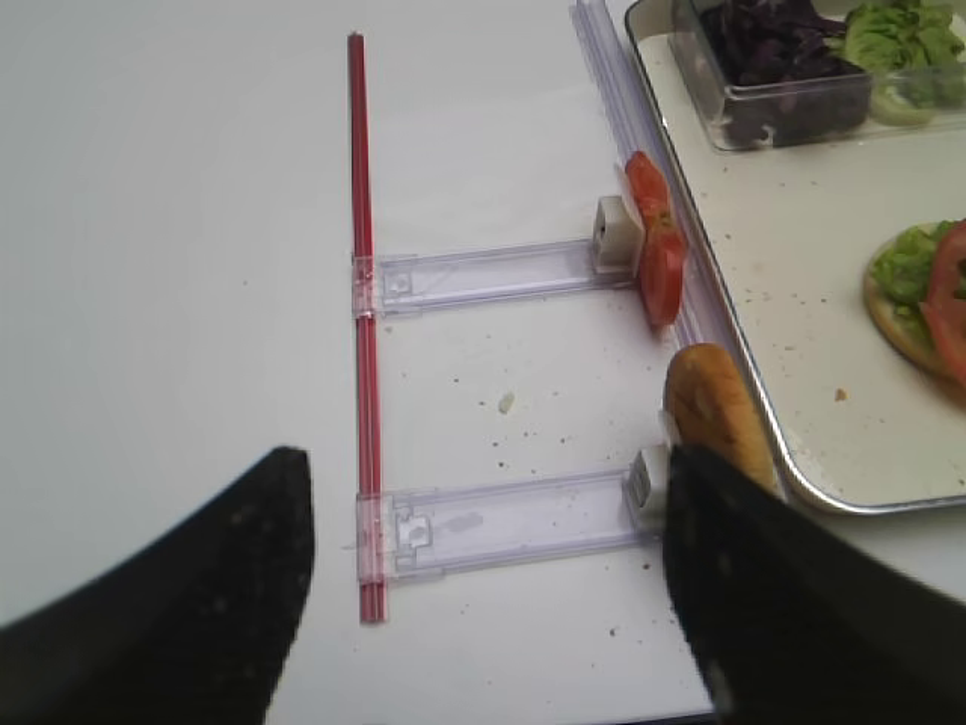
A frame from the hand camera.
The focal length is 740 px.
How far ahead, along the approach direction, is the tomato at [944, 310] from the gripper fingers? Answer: About 22.4 cm.
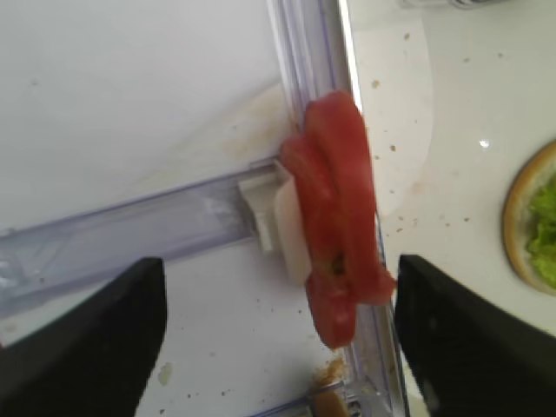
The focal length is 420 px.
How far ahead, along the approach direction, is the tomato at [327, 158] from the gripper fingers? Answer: About 3.7 cm.
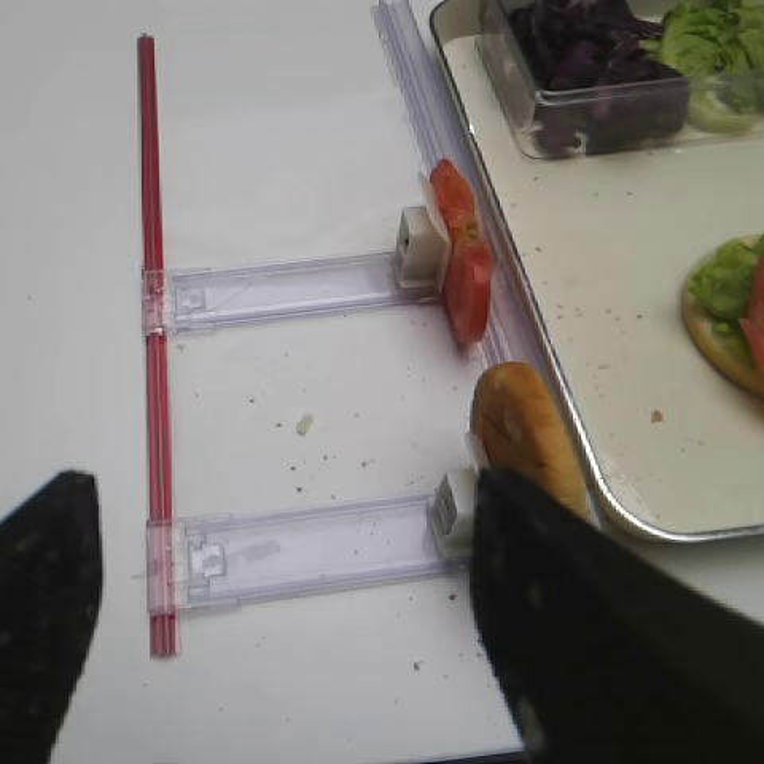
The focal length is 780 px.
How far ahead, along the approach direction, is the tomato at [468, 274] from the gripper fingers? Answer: About 23.4 cm.
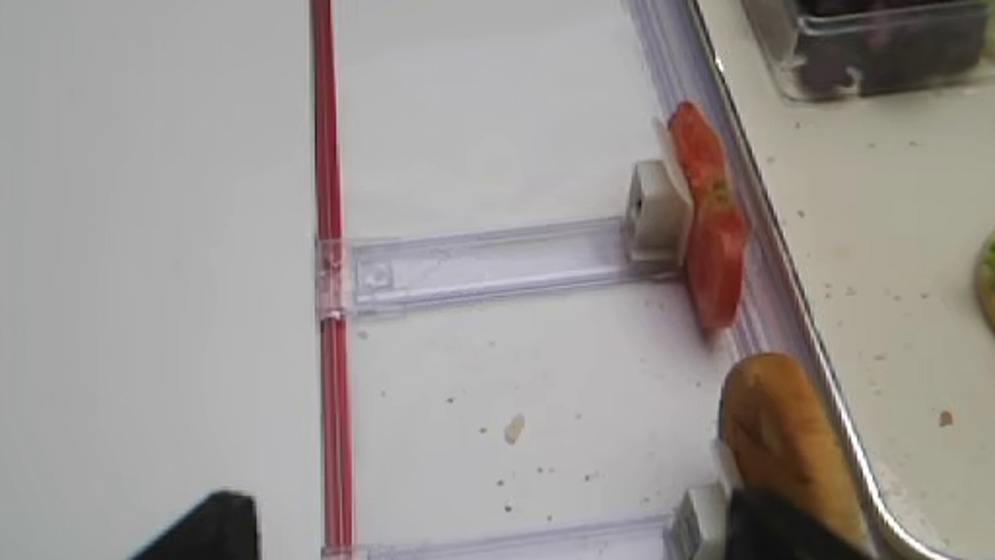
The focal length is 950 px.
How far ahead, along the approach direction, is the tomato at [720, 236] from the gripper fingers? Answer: About 23.3 cm.
